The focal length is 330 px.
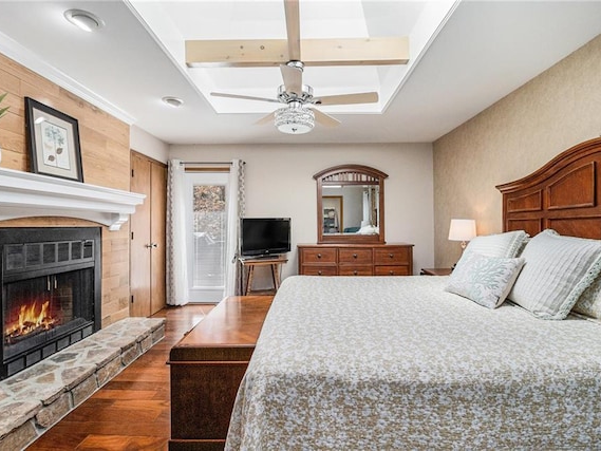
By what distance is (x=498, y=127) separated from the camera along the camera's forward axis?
130 inches

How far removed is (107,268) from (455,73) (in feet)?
12.1

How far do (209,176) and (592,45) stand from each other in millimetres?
4410

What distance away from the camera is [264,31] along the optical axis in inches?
117

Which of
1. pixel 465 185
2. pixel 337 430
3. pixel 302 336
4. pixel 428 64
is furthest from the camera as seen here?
pixel 465 185

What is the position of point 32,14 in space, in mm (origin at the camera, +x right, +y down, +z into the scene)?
(-1538, -1210, 1869)

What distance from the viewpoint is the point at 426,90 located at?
118 inches

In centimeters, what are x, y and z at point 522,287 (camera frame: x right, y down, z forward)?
(124, 35, 186)

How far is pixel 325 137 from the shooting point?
463 centimetres

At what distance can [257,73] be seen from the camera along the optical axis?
143 inches

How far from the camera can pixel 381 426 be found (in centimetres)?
111

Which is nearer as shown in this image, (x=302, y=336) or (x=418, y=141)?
(x=302, y=336)

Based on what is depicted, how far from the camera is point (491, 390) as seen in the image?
43.8 inches

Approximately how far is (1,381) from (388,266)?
13.1 ft

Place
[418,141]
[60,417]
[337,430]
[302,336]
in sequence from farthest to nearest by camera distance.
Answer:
1. [418,141]
2. [60,417]
3. [302,336]
4. [337,430]

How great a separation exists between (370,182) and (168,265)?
3267mm

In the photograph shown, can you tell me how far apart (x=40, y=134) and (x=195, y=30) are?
144 cm

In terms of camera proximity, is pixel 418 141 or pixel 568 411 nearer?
pixel 568 411

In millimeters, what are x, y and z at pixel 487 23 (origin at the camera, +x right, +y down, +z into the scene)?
(1144, -1235, 2029)

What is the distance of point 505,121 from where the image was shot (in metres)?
3.17

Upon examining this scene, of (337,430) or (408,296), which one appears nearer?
(337,430)

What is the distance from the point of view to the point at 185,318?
4.28 meters

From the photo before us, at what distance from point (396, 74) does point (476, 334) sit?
98.2 inches
